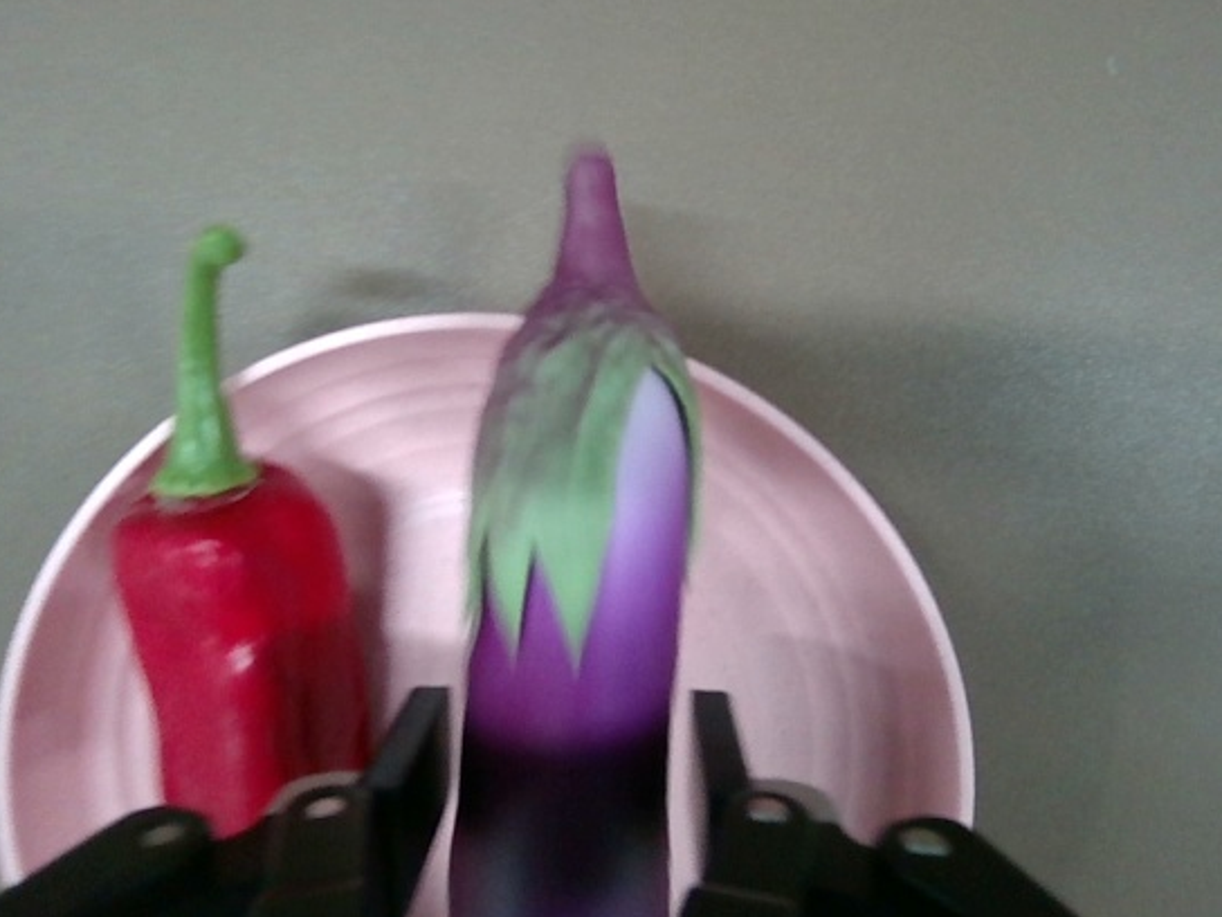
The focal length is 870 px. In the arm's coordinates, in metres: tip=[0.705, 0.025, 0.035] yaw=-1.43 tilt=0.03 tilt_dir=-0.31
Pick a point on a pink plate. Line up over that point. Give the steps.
Pink plate: pixel (812, 621)
Where the gripper would land: (567, 770)
Gap right in the image ≈ 0.052 m
Gap up in the image ≈ 0.021 m
Image right, in the arm's axes = (cos(yaw), sin(yaw)) = (cos(-1.43), sin(-1.43)) = (0.140, -0.990)
Image up, in the arm's axes = (-sin(yaw), cos(yaw)) = (0.990, 0.140)
Move = gap right · image right + gap up · image up = 0.052 · (0.140, -0.990) + 0.021 · (0.990, 0.140) = (0.028, -0.049) m
New position = tip + move = (0.705, 0.025) + (0.028, -0.049) = (0.733, -0.024) m
Length of the move = √(0.028² + (-0.049)²) = 0.056 m
Lined up before moving (within 0.02 m)? 0.056 ≥ 0.02, so no
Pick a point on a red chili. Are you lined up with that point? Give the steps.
Red chili: pixel (234, 587)
Where the gripper would land: (567, 770)
Gap right in the image ≈ -0.055 m
Gap up in the image ≈ 0.040 m
Image right, in the arm's axes = (cos(yaw), sin(yaw)) = (cos(-1.43), sin(-1.43)) = (0.140, -0.990)
Image up, in the arm's axes = (-sin(yaw), cos(yaw)) = (0.990, 0.140)
Move = gap right · image right + gap up · image up = -0.055 · (0.140, -0.990) + 0.040 · (0.990, 0.140) = (0.032, 0.060) m
New position = tip + move = (0.705, 0.025) + (0.032, 0.060) = (0.737, 0.085) m
Length of the move = √(0.032² + 0.060²) = 0.068 m
Lined up (within 0.02 m)? 0.068 ≥ 0.02, so no
